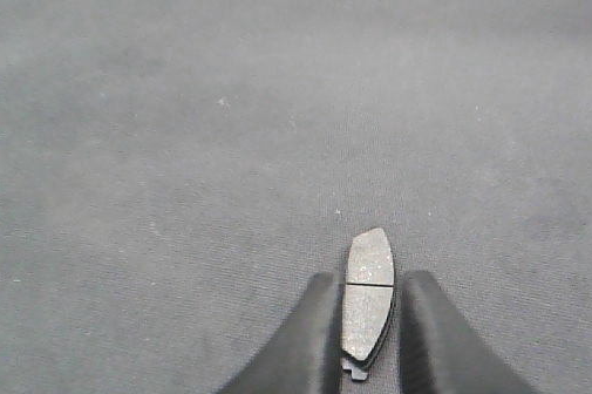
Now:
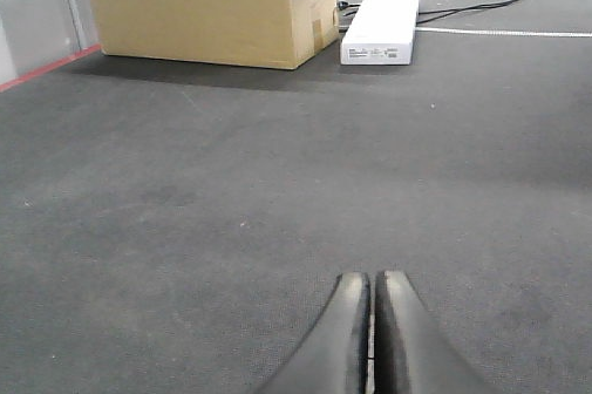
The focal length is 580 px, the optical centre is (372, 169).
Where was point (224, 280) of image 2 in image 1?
[205, 178]
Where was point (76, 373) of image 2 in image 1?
[45, 302]
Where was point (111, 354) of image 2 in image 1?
[82, 277]
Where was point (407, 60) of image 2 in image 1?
out of view
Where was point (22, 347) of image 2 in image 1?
out of view
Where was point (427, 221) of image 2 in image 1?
[440, 92]
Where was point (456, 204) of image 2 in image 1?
[475, 68]
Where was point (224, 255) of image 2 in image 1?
[203, 143]
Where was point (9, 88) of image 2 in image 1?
out of view
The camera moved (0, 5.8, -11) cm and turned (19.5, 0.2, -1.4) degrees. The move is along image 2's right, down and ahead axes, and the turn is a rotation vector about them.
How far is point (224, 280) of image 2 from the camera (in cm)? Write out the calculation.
In image 1: (205, 178)
Lens distortion: small
Corrected for the turn = (205, 178) rotated by (-19.5, -0.2, 1.4) degrees = (189, 380)
Parallax in y = 380 - 280 = 100 px
Pixels from centre = 380 - 169 = 211 px
Depth = (focal length · move down - pixels from centre · move ahead) / parallax = (580 · 5.8 - 211 · (-11)) / 100 = (3364 - (-2321)) / 100 = 5685 / 100 = 56.9 cm
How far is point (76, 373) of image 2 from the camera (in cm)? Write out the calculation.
In image 1: (45, 302)
Lens distortion: small
Corrected for the turn = (45, 302) rotated by (-19.5, -0.2, 1.4) degrees = (-14, 528)
Parallax in y = 528 - 373 = 155 px
Pixels from centre = 528 - 169 = 359 px
Depth = (focal length · move down - pixels from centre · move ahead) / parallax = (580 · 5.8 - 359 · (-11)) / 155 = (3364 - (-3949)) / 155 = 7313 / 155 = 47.2 cm
